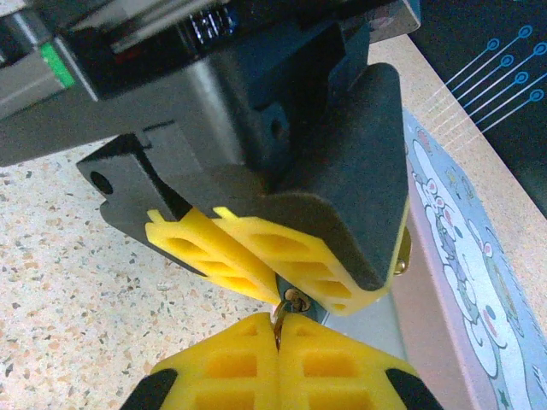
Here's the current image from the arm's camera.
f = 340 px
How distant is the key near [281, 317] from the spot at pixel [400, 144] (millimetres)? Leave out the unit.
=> 53
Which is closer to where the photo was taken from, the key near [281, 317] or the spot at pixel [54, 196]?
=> key near [281, 317]
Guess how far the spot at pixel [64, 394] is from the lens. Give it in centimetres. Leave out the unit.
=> 12
